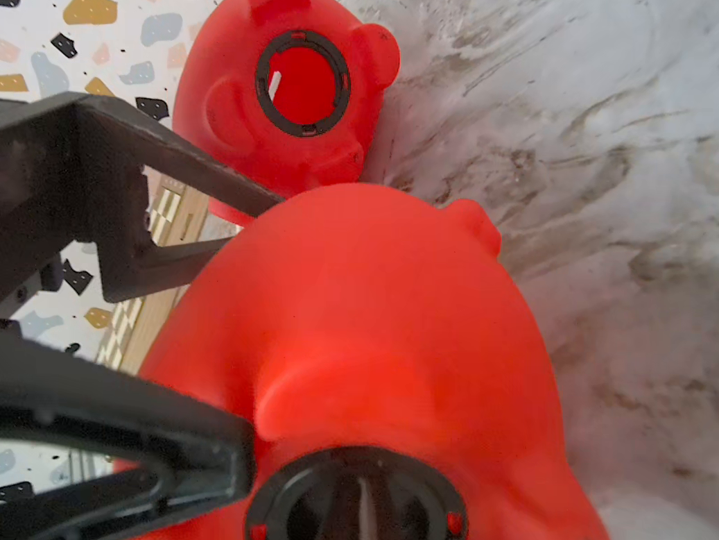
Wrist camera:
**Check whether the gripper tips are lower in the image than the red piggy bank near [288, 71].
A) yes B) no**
A

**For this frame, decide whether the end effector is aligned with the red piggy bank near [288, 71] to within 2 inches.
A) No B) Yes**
A

